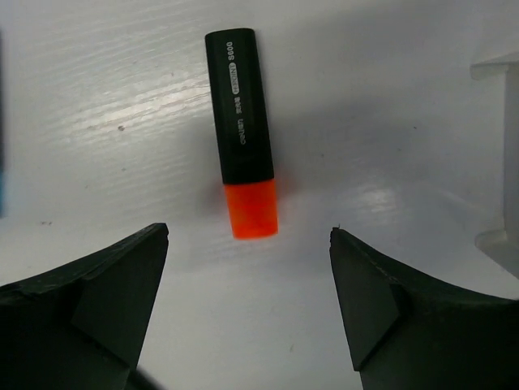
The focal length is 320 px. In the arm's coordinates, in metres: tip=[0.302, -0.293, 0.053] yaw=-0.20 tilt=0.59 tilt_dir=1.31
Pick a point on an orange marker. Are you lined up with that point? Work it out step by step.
Orange marker: at (243, 154)
Spot straight below the gripper: (246, 216)
Gap right in the picture ≈ -0.001 m
Gap up in the picture ≈ 0.034 m
Picture right, in the arm's axes = (cos(yaw), sin(yaw)) = (cos(-0.20), sin(-0.20)) = (0.980, -0.199)
Picture up, in the arm's axes = (-sin(yaw), cos(yaw)) = (0.199, 0.980)
Move = gap right * picture right + gap up * picture up = -0.001 * (0.980, -0.199) + 0.034 * (0.199, 0.980) = (0.006, 0.034) m
Goal = tip + move = (0.302, -0.293) + (0.006, 0.034) = (0.308, -0.259) m
Length of the move = sqrt(0.006^2 + 0.034^2) = 0.035 m
Lined up (within 0.02 m)? 0.035 >= 0.02, so no
